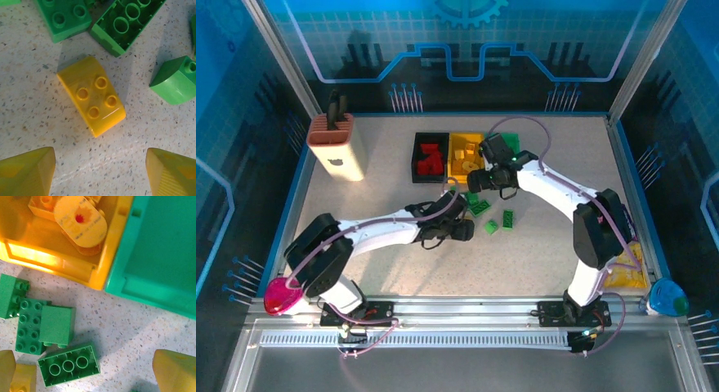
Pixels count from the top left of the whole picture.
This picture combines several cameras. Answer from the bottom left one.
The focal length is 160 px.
end effector lateral offset to the yellow bin at (x=43, y=258): 3.9 centimeters left
the green bin at (x=172, y=246) offset from fingertips: 10.2 centimeters right / 4.3 centimeters up / 12.3 centimeters forward
the yellow bin at (x=43, y=258) along-axis offset from the jaw tips: 9.5 centimeters
